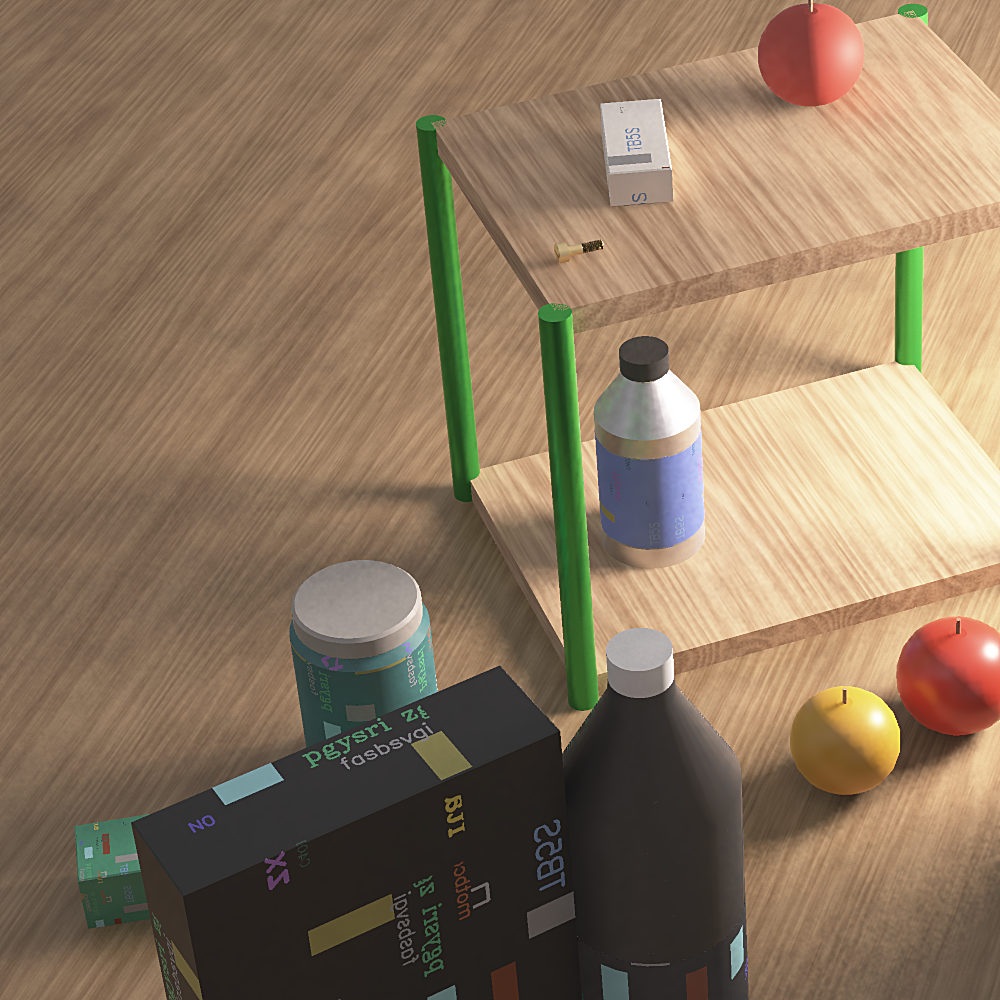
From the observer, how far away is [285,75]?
7.910 ft

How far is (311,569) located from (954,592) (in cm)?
40.6

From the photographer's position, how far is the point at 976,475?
1895mm

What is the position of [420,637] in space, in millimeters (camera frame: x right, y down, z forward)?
(-44, 77, 1662)

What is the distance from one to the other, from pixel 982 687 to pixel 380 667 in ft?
1.13

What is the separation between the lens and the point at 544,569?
6.074 feet

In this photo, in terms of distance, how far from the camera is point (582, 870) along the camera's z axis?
1373mm

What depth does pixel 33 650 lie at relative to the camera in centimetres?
185.1

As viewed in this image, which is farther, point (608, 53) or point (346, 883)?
point (608, 53)

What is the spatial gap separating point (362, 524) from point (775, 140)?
15.35 inches

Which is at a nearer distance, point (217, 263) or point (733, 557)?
point (733, 557)

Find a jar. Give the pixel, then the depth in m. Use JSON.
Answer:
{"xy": [358, 646], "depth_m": 1.638}

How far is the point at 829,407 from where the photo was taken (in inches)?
77.37

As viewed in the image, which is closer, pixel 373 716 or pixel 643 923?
pixel 643 923

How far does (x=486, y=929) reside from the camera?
1.37m

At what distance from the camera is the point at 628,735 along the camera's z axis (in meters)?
1.34

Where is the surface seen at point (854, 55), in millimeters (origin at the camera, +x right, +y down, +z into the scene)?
(207, -259, 1732)

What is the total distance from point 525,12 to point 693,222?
84.0 cm
